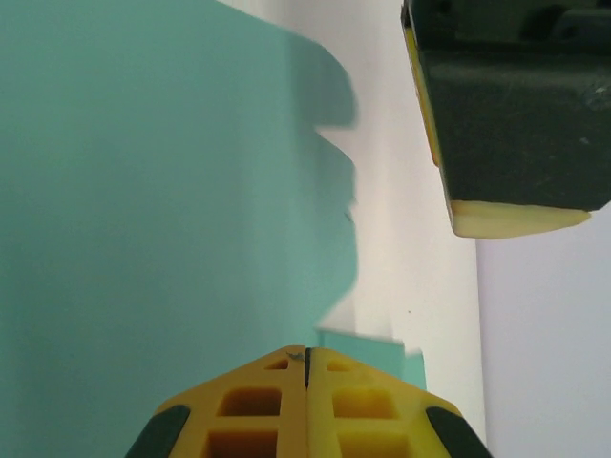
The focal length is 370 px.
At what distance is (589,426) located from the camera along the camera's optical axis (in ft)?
1.558

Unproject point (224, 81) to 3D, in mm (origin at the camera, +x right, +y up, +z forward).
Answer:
(-37, 66, 166)

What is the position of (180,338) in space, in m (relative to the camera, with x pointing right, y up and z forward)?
(-0.050, -0.043, 0.146)

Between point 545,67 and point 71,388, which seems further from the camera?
point 71,388

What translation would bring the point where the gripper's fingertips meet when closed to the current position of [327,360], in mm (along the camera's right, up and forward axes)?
(4, 6, -11)

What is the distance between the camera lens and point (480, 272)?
1.754 ft

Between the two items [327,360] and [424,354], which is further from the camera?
[424,354]

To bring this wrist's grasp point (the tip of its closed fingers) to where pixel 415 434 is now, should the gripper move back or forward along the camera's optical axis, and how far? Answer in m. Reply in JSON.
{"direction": "back", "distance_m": 0.037}

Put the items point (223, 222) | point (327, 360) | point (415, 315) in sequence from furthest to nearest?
1. point (415, 315)
2. point (223, 222)
3. point (327, 360)

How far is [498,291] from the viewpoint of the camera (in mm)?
522

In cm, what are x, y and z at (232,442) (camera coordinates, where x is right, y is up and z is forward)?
(-1.2, -3.5, 6.0)

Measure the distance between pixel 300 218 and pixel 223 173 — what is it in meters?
0.057

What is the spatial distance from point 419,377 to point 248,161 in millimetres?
273

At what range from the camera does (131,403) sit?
0.424 feet

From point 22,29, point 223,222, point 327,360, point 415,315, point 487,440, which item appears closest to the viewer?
point 327,360

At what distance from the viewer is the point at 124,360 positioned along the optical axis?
0.128 meters

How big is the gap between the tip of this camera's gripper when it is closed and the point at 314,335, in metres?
0.125

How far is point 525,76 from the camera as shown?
8.8 centimetres

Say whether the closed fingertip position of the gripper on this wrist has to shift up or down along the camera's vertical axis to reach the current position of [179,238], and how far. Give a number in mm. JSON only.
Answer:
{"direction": "up", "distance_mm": 32}

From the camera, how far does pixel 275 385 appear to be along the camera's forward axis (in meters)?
0.072

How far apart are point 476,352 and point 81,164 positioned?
1.764 ft

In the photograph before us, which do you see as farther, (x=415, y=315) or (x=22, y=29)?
(x=415, y=315)

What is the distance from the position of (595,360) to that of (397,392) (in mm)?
534

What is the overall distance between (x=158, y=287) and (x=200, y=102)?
0.077 m

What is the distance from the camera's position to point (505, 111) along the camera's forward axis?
9.4 centimetres

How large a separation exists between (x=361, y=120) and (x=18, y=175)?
8.29 inches

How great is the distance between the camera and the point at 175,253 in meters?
0.144
